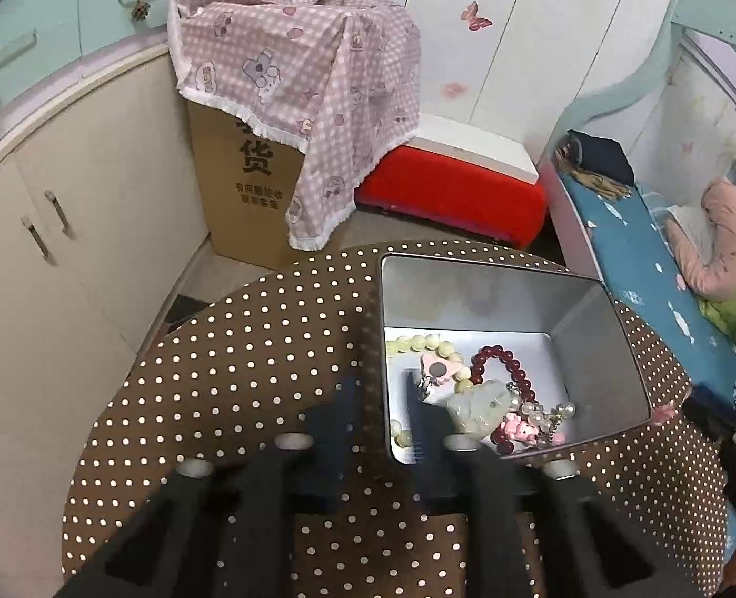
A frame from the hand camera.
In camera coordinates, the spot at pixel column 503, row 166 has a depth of 1.073 m.
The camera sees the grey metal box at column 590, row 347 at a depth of 0.169 m.
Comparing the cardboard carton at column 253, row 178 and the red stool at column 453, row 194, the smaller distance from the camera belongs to the cardboard carton.
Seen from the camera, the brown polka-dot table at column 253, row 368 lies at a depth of 0.175 m.
